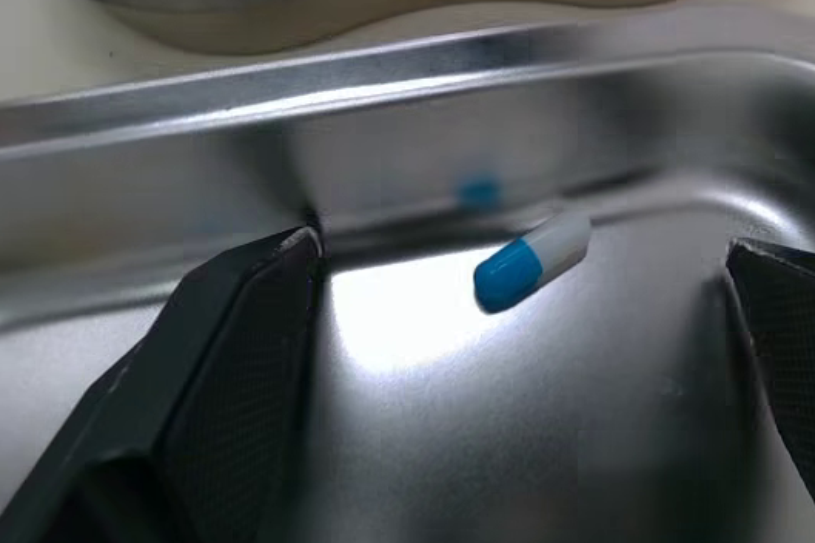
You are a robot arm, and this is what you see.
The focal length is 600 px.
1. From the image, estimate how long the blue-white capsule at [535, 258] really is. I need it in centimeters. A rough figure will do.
2 centimeters.
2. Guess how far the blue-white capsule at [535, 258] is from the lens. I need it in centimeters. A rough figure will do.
10 centimeters.
